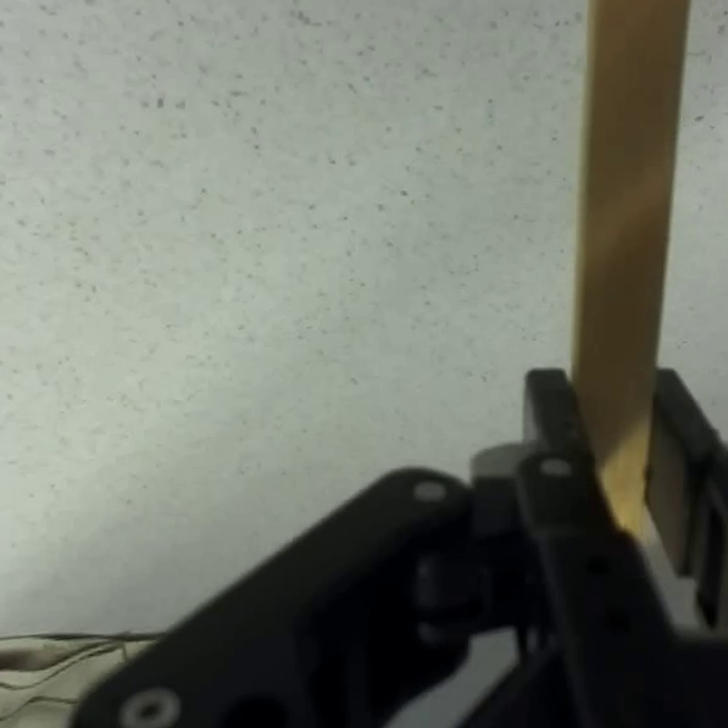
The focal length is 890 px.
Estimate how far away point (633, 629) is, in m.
0.088
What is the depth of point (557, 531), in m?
0.105
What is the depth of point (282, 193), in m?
0.307
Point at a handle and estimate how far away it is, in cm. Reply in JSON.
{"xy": [632, 143], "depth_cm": 13.6}
